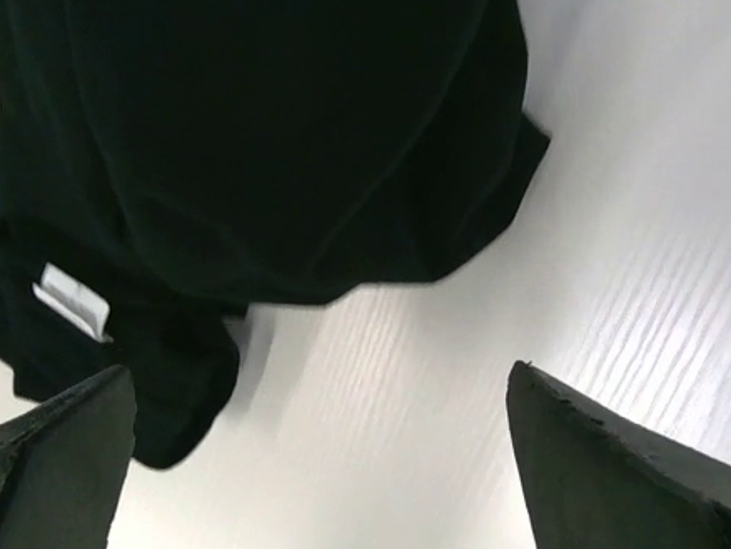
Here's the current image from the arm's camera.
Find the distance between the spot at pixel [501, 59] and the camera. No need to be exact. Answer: 231 mm
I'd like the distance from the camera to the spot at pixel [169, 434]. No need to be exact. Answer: 266 mm
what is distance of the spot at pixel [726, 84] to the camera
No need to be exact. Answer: 239 mm
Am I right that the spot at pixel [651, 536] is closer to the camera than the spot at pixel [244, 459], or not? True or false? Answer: true
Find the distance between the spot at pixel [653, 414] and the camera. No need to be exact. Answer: 256 mm
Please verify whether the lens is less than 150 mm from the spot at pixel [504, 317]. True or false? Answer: false
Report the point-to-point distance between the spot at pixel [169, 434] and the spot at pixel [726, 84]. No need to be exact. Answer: 251 mm
